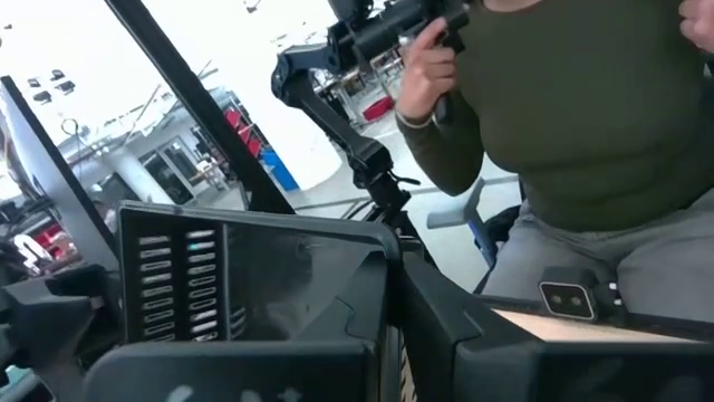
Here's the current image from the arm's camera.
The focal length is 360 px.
Where along the depth axis is pixel (172, 314), counting from the camera, in mm?
Answer:
186 mm.
Where along the depth axis is pixel (555, 130), counting from the camera, in mm?
Answer:
512 mm.
Where along the depth axis is pixel (677, 49), counting from the camera, in mm?
Answer:
429 mm.
Where along the depth axis is pixel (683, 206), counting from the camera, in mm?
Answer:
551 mm.
